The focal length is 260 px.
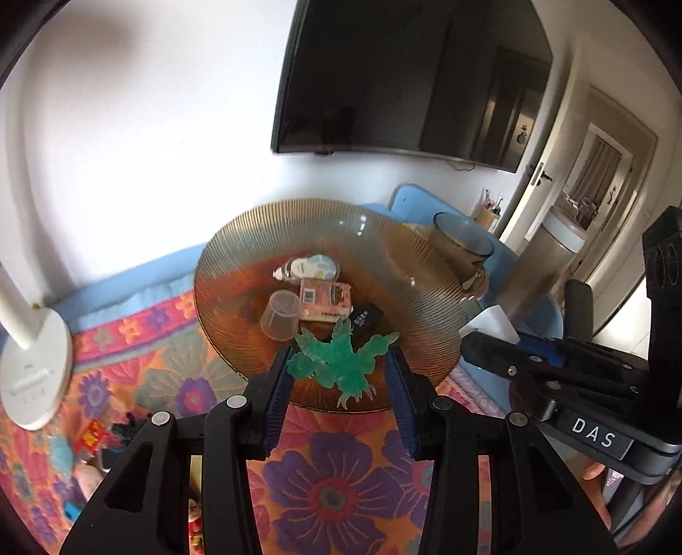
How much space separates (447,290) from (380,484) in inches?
8.33

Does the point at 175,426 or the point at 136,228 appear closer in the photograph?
the point at 175,426

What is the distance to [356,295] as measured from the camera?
1.044 ft

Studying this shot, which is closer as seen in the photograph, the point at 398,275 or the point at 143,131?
the point at 143,131

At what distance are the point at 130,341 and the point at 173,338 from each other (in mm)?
53

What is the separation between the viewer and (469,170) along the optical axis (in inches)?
28.37

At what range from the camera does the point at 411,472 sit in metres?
0.18

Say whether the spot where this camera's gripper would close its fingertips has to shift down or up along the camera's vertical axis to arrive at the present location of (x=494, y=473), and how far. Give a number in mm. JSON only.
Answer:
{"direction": "down", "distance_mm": 24}

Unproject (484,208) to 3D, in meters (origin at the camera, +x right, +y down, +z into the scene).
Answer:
(0.614, -0.321, 0.937)

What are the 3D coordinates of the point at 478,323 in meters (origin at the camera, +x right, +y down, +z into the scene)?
(0.085, 0.023, 0.140)

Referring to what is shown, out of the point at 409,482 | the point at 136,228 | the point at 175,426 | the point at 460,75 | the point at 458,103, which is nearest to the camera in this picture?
the point at 175,426

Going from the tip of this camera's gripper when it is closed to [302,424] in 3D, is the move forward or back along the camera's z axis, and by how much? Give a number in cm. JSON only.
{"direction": "forward", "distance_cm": 7.2}

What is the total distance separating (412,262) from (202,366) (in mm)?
272

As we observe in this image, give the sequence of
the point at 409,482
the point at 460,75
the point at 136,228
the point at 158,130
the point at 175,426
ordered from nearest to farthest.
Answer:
the point at 175,426, the point at 409,482, the point at 158,130, the point at 136,228, the point at 460,75

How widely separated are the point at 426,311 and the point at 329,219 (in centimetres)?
17.0

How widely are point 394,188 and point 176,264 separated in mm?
462

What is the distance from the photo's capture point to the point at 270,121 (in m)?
0.29

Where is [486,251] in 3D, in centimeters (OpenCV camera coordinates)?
(22.0, -4.9, 34.1)

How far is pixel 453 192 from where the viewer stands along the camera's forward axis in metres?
0.76

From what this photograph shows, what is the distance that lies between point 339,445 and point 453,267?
27.4 cm

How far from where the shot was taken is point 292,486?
0.16 meters

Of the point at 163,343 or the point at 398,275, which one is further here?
the point at 398,275

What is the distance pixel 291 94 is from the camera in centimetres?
19.3

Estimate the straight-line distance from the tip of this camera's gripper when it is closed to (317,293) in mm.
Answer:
159

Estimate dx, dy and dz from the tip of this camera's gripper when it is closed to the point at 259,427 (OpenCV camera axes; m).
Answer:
(-0.023, 0.008, -0.063)

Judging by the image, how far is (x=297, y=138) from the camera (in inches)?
9.05

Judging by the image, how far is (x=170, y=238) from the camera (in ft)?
1.01
